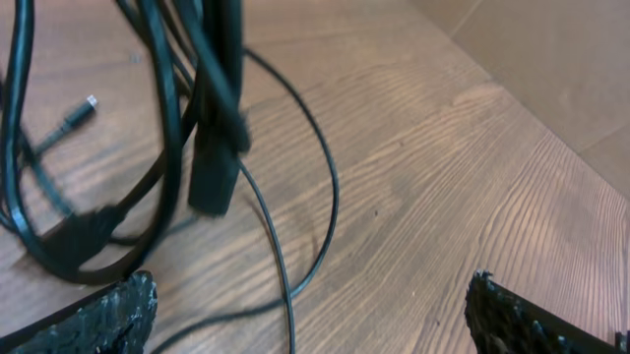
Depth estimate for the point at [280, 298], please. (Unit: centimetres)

25.2 cm

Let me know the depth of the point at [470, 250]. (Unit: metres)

0.375 m

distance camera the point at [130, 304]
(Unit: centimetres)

8.1 cm

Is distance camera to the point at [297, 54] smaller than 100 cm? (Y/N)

Y

